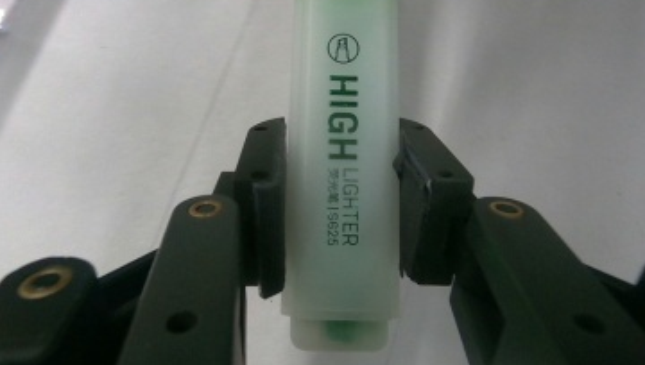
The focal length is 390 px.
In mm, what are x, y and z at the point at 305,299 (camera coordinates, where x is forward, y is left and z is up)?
(73, 3, -22)

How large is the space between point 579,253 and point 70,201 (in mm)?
186

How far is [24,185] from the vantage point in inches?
6.16

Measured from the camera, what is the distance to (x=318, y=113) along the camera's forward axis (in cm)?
7.9

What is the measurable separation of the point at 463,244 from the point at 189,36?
0.479 feet

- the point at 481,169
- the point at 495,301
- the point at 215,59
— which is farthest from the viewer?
the point at 215,59

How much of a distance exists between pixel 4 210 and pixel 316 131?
0.499 ft

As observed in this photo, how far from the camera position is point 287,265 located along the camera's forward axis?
0.077 metres

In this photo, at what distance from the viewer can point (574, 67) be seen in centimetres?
14.4

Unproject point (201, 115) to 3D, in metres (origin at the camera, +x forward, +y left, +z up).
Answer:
(0.156, 0.049, 0.027)

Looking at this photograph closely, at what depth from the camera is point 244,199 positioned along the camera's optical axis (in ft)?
0.229

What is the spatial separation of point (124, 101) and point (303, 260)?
0.128 m

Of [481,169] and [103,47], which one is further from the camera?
[103,47]

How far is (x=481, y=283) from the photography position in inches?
2.63

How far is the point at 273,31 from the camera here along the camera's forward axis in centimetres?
16.1

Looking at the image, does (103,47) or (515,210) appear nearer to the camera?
(515,210)

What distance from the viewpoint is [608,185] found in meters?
0.131

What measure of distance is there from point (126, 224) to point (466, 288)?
5.01 inches

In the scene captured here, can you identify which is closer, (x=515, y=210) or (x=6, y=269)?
(x=515, y=210)

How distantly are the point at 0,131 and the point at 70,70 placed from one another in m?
0.040

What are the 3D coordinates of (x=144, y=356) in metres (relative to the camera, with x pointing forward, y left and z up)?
(0.042, 0.020, -0.019)

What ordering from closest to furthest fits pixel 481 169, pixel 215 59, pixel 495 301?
pixel 495 301 → pixel 481 169 → pixel 215 59

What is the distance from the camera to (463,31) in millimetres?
152
